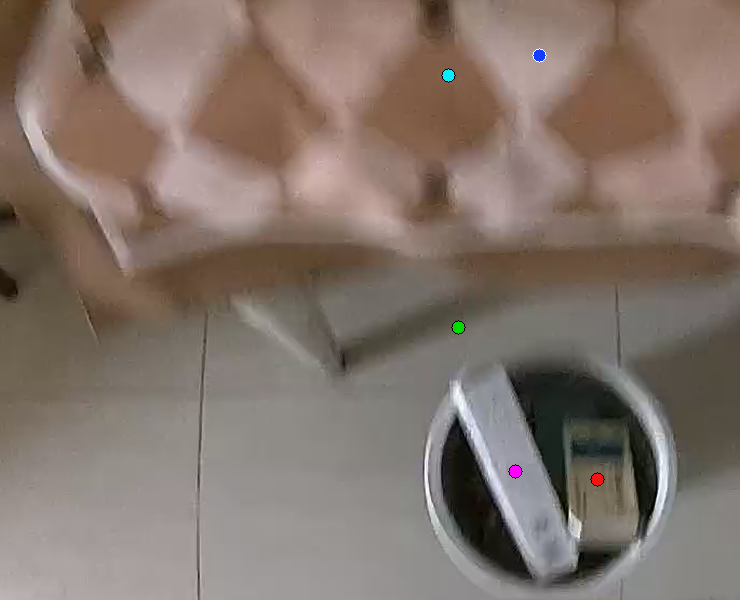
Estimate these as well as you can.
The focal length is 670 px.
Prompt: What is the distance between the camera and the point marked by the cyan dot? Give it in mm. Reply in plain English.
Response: I'd estimate 211 mm.

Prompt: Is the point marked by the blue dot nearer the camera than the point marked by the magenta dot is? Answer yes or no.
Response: yes

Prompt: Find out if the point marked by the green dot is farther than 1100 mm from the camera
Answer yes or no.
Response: no

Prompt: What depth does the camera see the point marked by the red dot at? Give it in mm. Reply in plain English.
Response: I'd say 583 mm.

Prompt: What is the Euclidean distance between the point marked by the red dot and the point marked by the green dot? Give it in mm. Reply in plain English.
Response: I'd say 349 mm.

